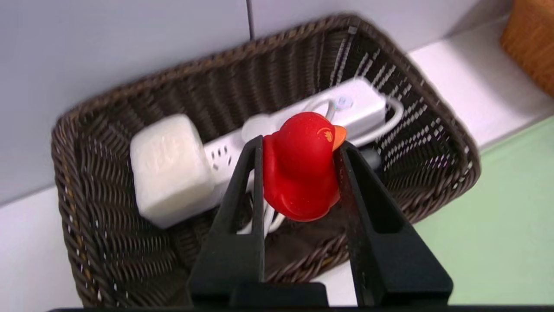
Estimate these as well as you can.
From the camera's view, the white soap bar is on which side of the white power strip: left or right?
A. left B. right
A. left
Going left to right through the image, is the white soap bar the first of the red duck and the white soap bar you would count?
A. yes B. no
A. yes
Is it true that the white power strip is closer to the camera than the red duck?
A. no B. yes
A. no
In normalised coordinates running from -1 at the left edge to +1 at the right edge, is the brown basket near (131, 259)'s horizontal coordinate positive or negative?
A. positive B. negative
B. negative
